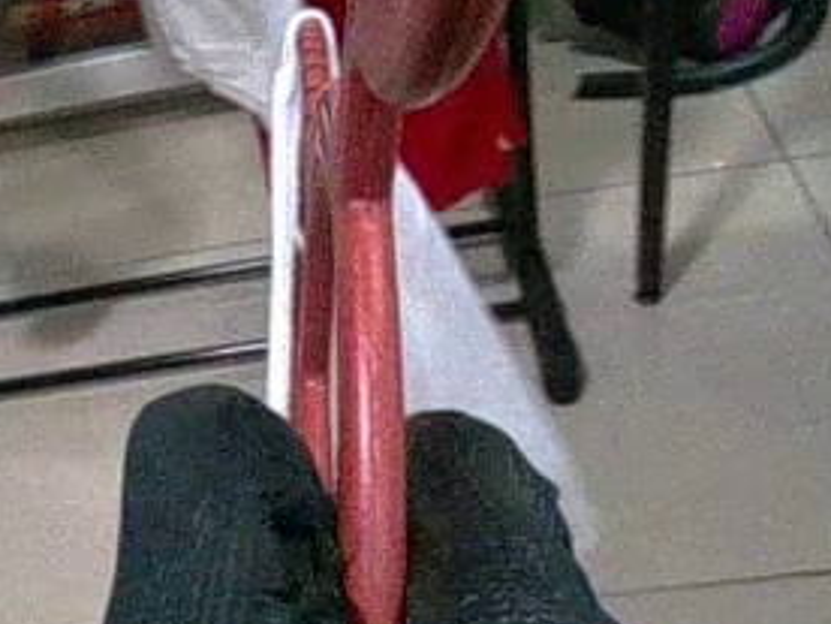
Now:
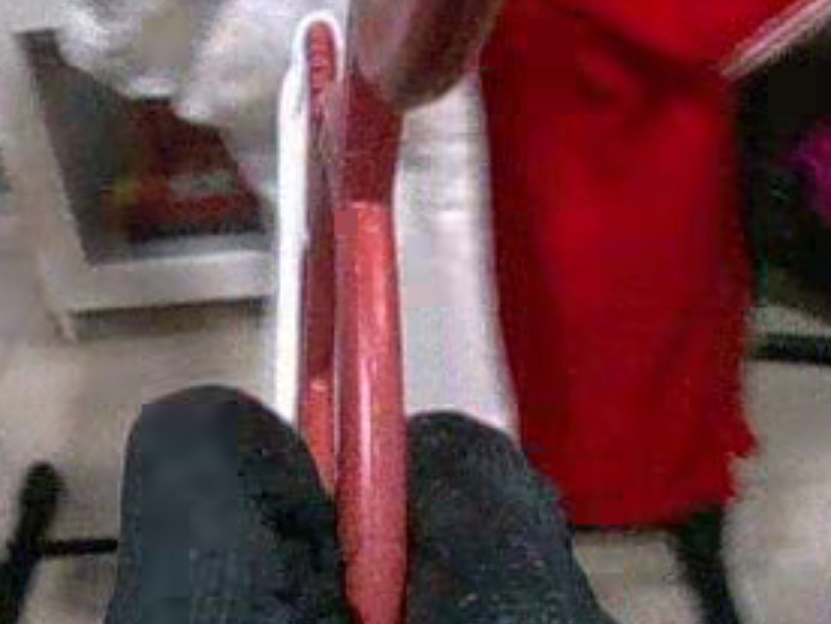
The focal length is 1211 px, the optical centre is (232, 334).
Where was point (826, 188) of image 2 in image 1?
out of view
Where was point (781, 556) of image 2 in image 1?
[590, 239]
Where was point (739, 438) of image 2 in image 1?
[522, 115]
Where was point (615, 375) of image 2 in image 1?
hidden
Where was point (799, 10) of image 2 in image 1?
out of view
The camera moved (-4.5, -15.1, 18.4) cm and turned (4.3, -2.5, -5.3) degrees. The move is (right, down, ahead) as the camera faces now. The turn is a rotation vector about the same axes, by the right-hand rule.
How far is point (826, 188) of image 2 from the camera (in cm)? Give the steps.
Match in image 1: out of view, so can't triangulate
Depth by eye ~ 116.8 cm
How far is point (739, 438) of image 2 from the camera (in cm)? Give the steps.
Match in image 1: (522, 115)
Lens distortion: small
With the camera's turn undone = (522, 115) rotated by (-4.3, 2.5, 5.3) degrees = (590, 236)
Parallax in y = 236 - 438 = -202 px
Pixels from centre = 236 - 334 = -98 px
Depth = (focal length * move down - pixels from centre * move ahead) / parallax = (1211 * (-15.1) - (-98) * 18.4) / (-202) = (-18286.1 - (-1803.2)) / (-202) = -16482.9 / (-202) = 81.6 cm
